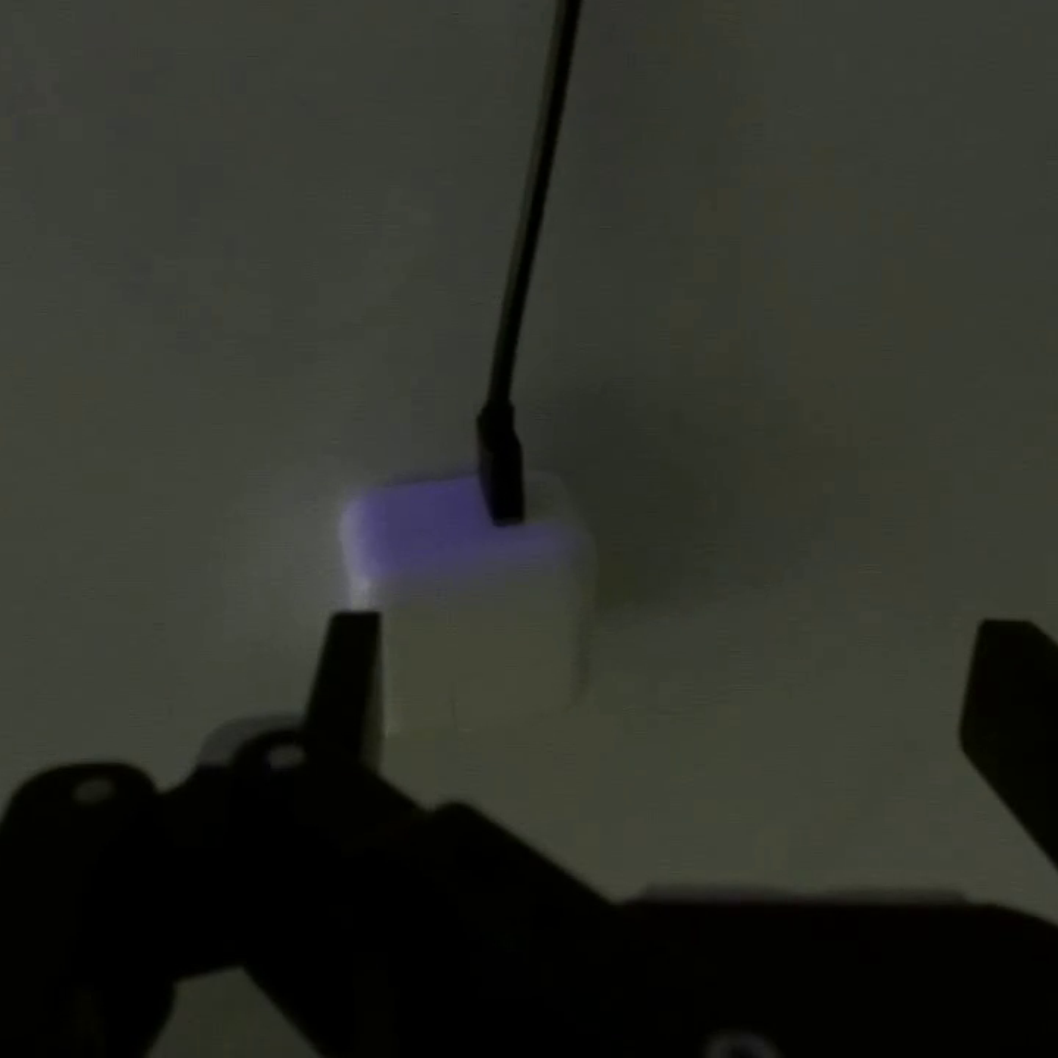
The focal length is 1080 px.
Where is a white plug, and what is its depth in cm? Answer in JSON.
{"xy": [478, 585], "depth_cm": 19.4}
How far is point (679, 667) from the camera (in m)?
0.258
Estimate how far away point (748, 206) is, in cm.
18.8
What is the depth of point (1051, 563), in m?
0.258
